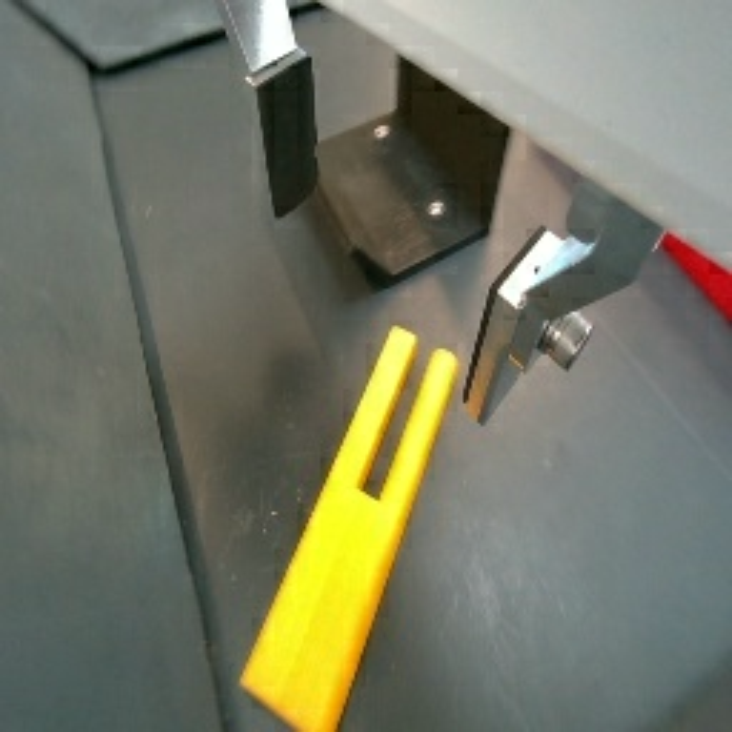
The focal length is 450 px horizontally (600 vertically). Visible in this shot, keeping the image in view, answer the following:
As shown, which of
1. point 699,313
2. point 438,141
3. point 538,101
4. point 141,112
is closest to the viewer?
point 538,101

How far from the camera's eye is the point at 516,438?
0.23 m

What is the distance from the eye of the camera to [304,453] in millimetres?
233

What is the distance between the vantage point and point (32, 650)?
14.5 centimetres

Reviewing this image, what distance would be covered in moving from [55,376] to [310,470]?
124 millimetres

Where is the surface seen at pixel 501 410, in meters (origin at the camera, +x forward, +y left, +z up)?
(0.241, -0.078, -0.018)

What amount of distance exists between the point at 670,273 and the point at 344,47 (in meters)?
0.31

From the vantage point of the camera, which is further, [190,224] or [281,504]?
[190,224]

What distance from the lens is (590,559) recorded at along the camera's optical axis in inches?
8.06

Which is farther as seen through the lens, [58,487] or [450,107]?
[450,107]

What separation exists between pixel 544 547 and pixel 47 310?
0.850ft

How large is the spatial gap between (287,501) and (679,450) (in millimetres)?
201

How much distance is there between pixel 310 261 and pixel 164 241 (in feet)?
0.34

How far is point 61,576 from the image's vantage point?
0.16 m

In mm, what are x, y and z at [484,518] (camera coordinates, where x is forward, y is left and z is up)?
(214, -61, -55)

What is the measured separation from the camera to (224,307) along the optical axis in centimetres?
27.8

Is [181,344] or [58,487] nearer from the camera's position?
[58,487]

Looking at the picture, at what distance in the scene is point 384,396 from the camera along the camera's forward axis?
22.9 centimetres

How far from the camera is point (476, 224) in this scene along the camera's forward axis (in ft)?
0.97

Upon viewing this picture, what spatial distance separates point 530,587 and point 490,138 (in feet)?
0.62

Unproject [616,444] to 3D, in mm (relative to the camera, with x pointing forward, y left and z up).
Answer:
(230, -134, -31)

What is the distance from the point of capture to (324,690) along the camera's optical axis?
0.17m

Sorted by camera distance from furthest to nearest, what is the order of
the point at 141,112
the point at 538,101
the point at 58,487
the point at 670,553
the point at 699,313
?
the point at 141,112 > the point at 699,313 > the point at 670,553 > the point at 58,487 > the point at 538,101
